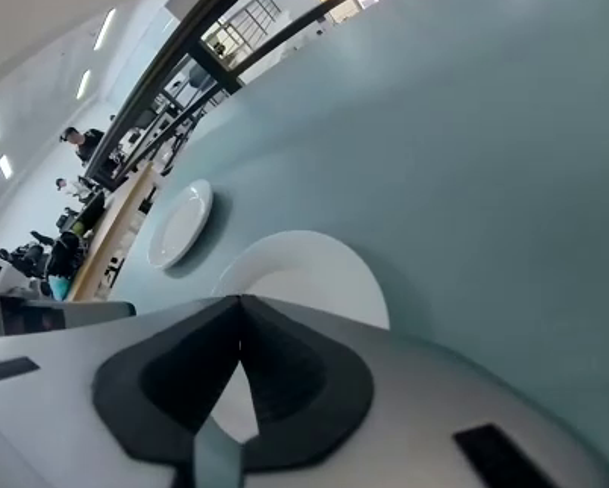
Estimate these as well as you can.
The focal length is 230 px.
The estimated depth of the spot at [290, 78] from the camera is 35.3 cm.
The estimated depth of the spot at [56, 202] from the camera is 339.3 cm.
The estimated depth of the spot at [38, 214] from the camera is 313.9 cm.
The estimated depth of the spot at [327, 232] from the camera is 18.3 cm.
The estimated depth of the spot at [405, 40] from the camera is 22.0 cm.
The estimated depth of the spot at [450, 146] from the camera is 15.1 cm.
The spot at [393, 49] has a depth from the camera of 22.7 cm.
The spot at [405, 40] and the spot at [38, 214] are 691.3 cm apart.
